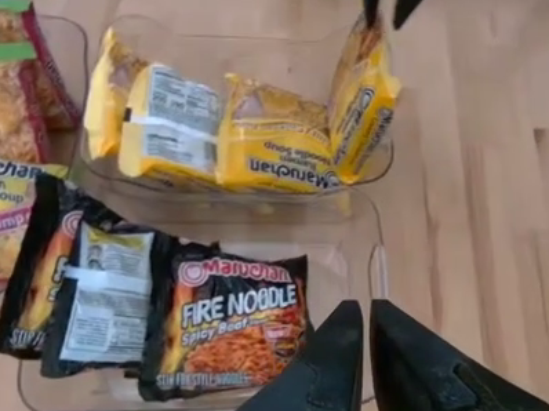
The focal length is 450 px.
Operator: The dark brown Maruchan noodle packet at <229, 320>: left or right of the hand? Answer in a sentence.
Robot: Pretty sure it's left.
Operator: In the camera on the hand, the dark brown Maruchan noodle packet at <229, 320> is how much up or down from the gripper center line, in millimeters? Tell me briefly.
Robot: 127 millimetres down.
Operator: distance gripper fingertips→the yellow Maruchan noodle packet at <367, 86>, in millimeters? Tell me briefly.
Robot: roughly 285 millimetres
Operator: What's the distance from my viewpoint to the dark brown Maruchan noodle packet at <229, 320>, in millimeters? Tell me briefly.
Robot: Depth: 356 millimetres.
